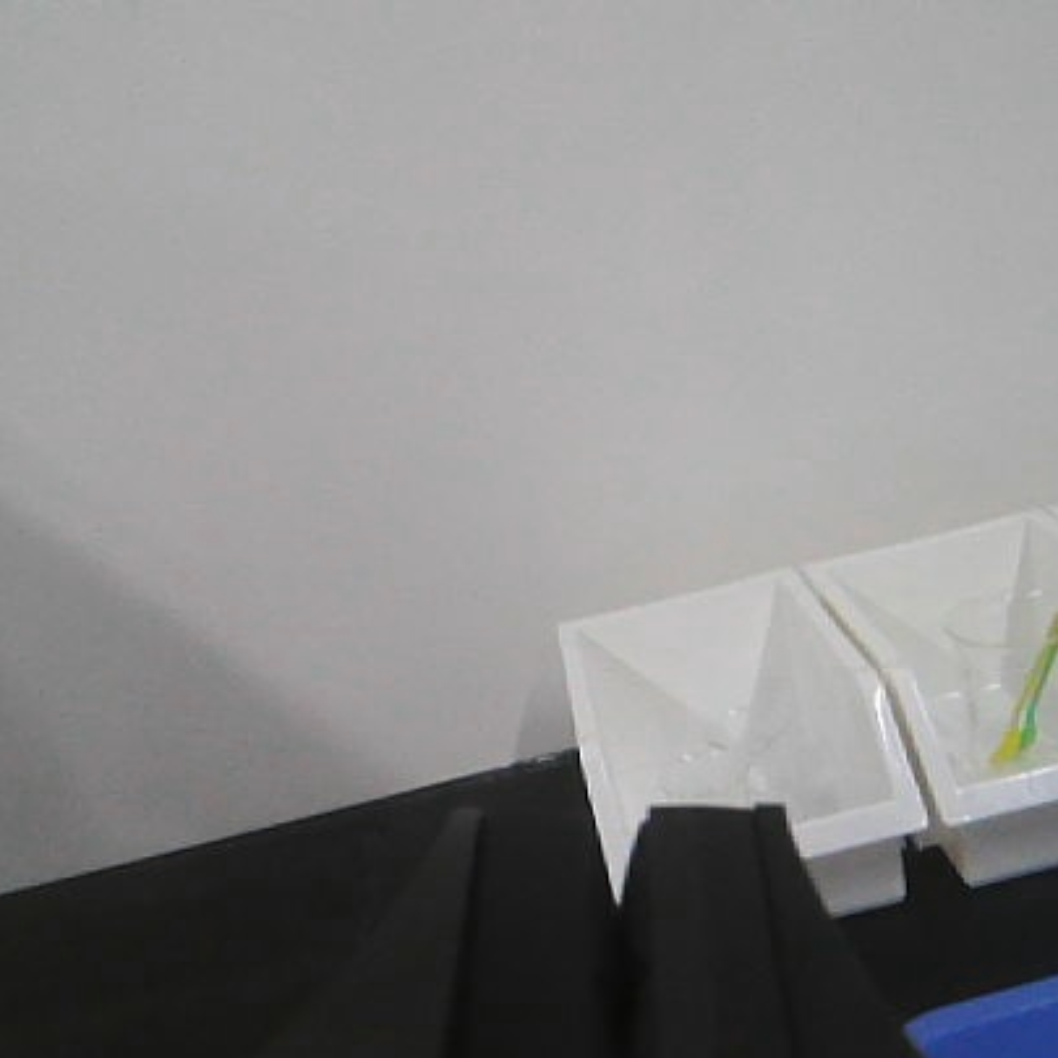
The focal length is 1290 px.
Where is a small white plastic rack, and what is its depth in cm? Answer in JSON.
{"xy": [730, 693], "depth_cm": 81.7}
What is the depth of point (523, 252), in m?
0.783
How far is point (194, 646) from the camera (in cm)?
84.4
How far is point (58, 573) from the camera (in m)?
0.820
